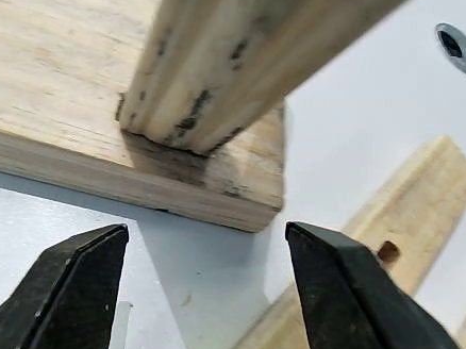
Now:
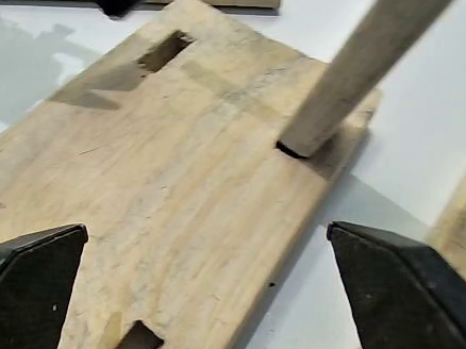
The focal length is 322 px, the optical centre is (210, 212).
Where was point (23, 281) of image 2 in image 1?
on the gripper
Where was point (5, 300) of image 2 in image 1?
on the gripper
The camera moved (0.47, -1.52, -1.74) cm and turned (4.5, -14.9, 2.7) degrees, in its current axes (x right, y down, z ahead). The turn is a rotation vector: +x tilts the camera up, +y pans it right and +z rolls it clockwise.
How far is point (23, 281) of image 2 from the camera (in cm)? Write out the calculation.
Same point in image 1: it moves with the camera, so can't triangulate
Estimated depth ≈ 6.8 cm
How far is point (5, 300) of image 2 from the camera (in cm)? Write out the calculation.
Same point in image 1: it moves with the camera, so can't triangulate
Estimated depth ≈ 6.3 cm
